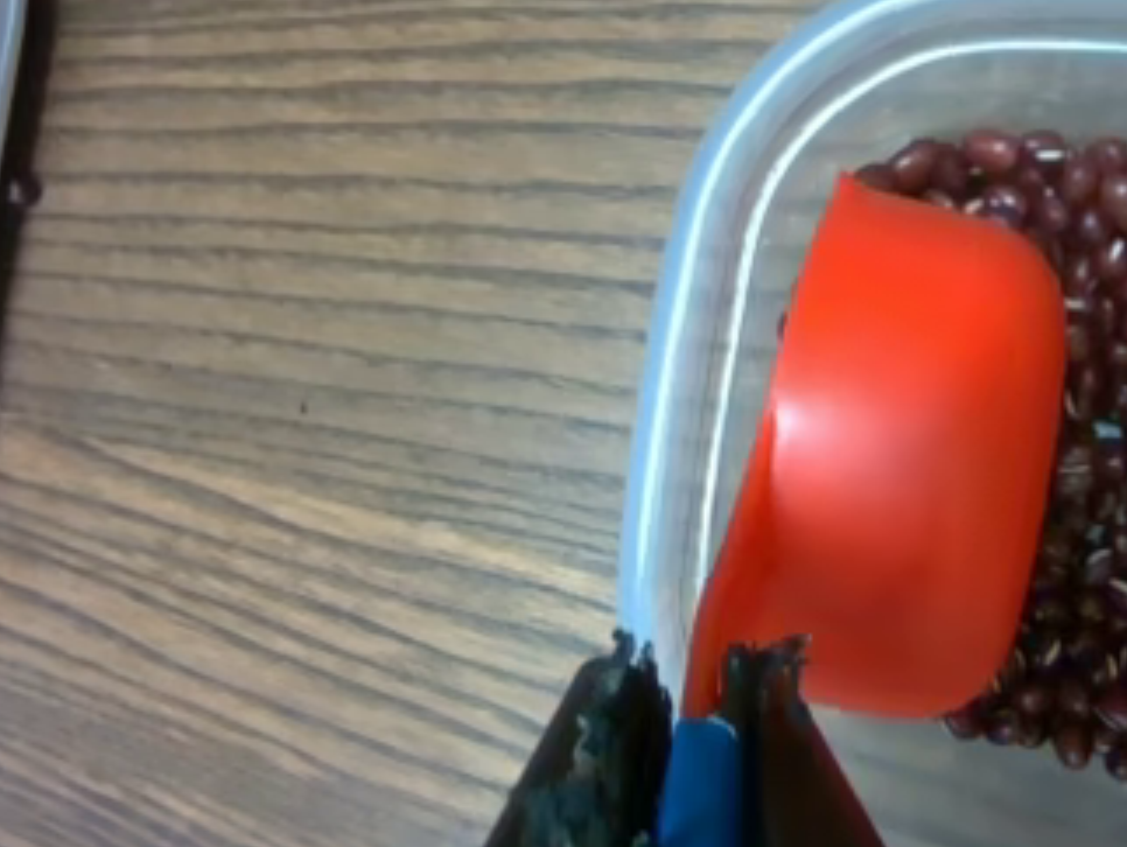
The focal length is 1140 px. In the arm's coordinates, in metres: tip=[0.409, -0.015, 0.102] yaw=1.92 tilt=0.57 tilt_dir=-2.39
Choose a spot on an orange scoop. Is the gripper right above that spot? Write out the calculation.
Orange scoop: pixel (880, 544)
Where the gripper would land: (872, 560)
Error right in the picture ≈ 0.011 m
Error up in the picture ≈ 0.013 m
Picture right, in the arm's axes = (cos(yaw), sin(yaw)) = (cos(1.92), sin(1.92)) = (-0.342, 0.940)
Picture up, in the arm's axes = (-sin(yaw), cos(yaw)) = (-0.940, -0.342)
Move = error right × picture right + error up × picture up = 0.011 × (-0.342, 0.940) + 0.013 × (-0.940, -0.342) = (-0.016, 0.006) m
New position = tip + move = (0.409, -0.015) + (-0.016, 0.006) = (0.393, -0.009) m
Length of the move = √((-0.016)² + 0.006²) = 0.017 m
Lined up (within 0.02 m)? 0.017 < 0.02, so yes
